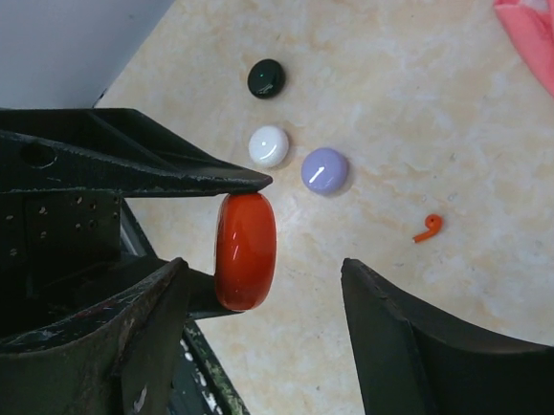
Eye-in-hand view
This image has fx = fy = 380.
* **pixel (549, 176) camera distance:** 31.6 cm
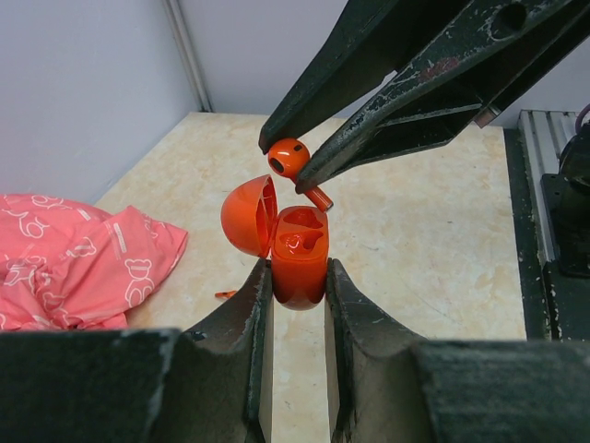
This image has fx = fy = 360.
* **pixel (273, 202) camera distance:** 14.6 cm
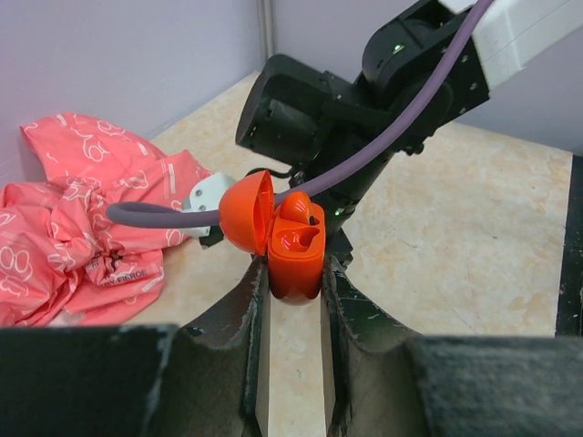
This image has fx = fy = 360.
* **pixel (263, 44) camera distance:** 87.7 cm
